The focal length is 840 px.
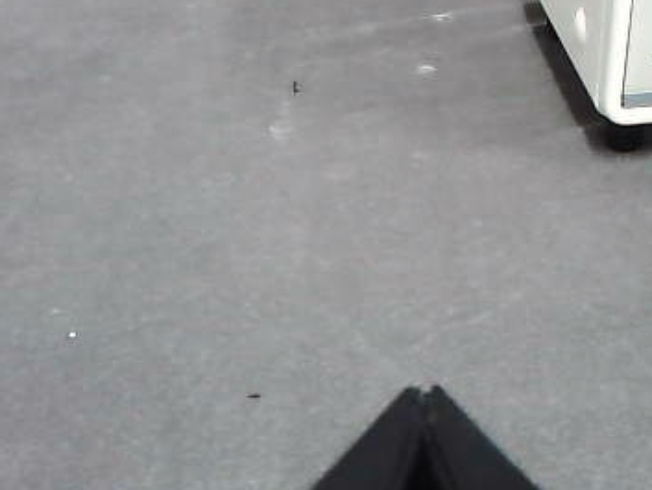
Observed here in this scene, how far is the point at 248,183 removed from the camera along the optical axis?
1.319 feet

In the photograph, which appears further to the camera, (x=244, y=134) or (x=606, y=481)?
(x=244, y=134)

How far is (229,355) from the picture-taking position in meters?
0.31

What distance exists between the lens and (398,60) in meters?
0.50

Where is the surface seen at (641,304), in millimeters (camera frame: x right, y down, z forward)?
(117, 22, 300)

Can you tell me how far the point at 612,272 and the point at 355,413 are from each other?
0.12m

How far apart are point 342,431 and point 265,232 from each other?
4.79 inches

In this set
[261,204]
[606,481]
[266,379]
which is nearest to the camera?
[606,481]

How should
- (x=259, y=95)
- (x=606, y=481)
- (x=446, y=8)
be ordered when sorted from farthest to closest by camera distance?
(x=446, y=8) → (x=259, y=95) → (x=606, y=481)

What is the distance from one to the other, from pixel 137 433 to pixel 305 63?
0.939 ft

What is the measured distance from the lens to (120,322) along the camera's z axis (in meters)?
0.33

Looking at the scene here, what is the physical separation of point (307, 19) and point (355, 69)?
9.3 centimetres

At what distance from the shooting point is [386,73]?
19.15 inches

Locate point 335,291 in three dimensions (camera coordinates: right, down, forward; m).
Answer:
(0.004, 0.018, 0.329)

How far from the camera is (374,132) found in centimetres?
43.0

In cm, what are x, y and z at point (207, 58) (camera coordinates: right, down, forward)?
(-7.2, -11.5, 52.7)

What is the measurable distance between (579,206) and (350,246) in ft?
0.33

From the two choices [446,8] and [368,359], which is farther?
[446,8]

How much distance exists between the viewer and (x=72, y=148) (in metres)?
0.45

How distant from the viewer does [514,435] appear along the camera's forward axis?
260 mm

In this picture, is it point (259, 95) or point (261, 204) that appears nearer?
point (261, 204)

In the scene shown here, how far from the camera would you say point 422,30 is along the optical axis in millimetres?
530

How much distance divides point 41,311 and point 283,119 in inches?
6.63
